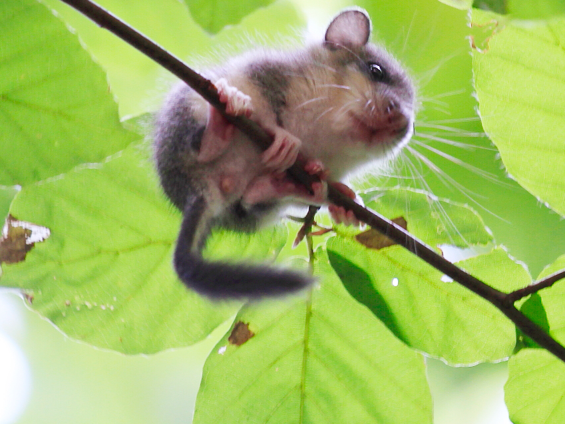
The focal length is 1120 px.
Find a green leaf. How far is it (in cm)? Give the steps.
Pixel: (118, 258)
Edges: (10, 211), (235, 309)
Span in the image = √((235 - 10)² + (309 - 211)²) = 245 px
Actual span ≈ 5.8 cm
Distance from the camera = focal length × actual span / span in the image = 1120 × 5.8 / 245 = 26.5 cm
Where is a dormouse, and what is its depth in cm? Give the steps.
Pixel: (297, 114)
Edges: (174, 251), (378, 47)
Span in the image = √((378 - 174)² + (251 - 47)²) = 288 px
Actual span ≈ 7.7 cm
Distance from the camera = focal length × actual span / span in the image = 1120 × 7.7 / 288 = 29.9 cm
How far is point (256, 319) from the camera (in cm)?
26.6
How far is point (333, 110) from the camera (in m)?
0.308
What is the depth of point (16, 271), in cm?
25.8
